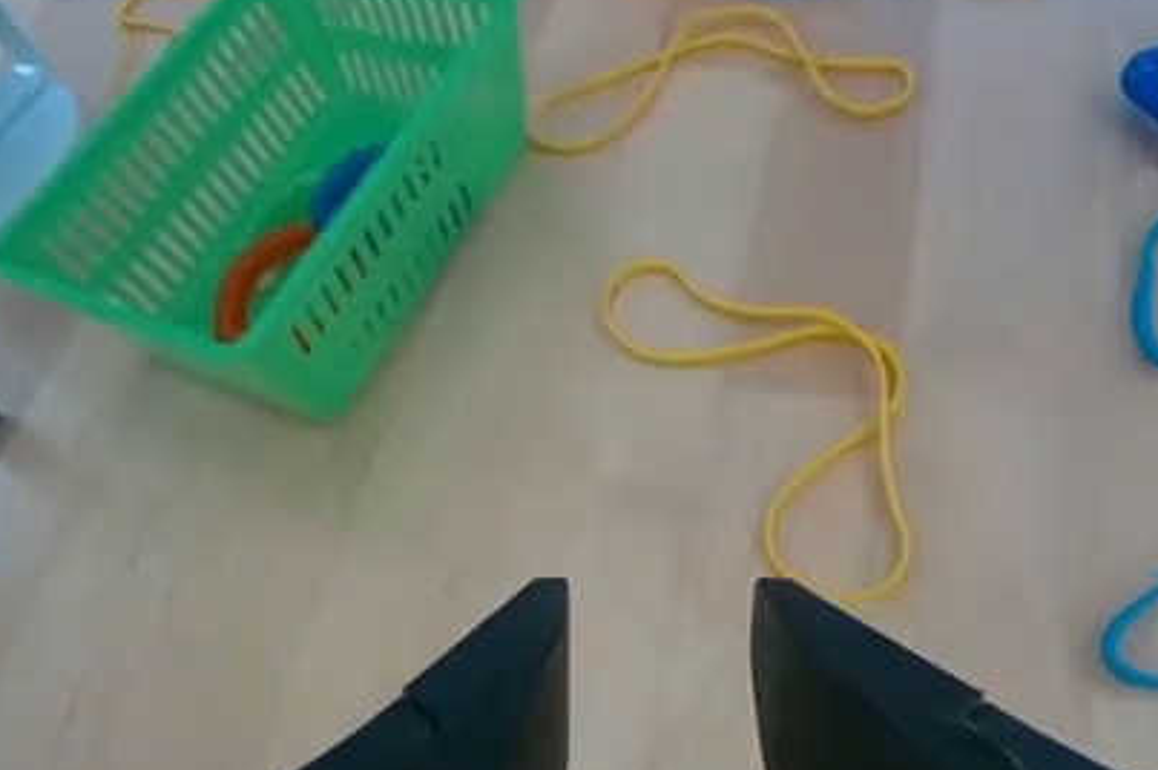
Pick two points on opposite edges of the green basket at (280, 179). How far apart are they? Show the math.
True size: about 11.6 cm
Edge pixels: (159, 54), (448, 259)
Size in pixels = sqrt((448 - 159)^2 + (259 - 54)^2) = 354 px
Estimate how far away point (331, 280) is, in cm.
24.9
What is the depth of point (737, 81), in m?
0.316
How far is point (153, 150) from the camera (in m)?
0.303
